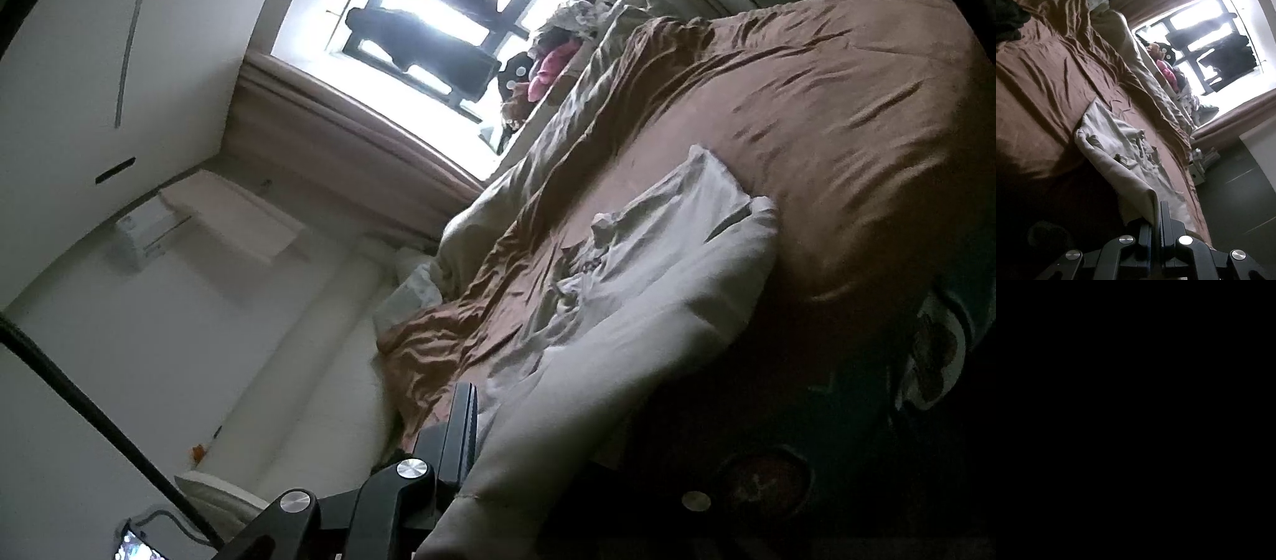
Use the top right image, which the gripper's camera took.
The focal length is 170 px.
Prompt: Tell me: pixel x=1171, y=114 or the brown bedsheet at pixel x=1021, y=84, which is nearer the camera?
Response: the brown bedsheet at pixel x=1021, y=84

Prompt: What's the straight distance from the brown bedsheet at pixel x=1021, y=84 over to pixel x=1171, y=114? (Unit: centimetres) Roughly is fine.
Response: 122 cm

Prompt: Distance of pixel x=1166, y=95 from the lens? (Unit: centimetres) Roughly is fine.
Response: 147 cm

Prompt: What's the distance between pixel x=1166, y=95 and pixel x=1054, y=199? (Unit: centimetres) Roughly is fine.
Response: 136 cm

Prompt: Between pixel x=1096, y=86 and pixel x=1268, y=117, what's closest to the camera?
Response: pixel x=1096, y=86

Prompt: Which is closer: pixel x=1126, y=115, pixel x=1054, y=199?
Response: pixel x=1054, y=199

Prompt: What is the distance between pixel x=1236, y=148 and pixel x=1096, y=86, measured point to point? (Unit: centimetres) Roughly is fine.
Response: 209 cm

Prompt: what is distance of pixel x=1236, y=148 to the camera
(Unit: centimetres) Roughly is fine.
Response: 207 cm

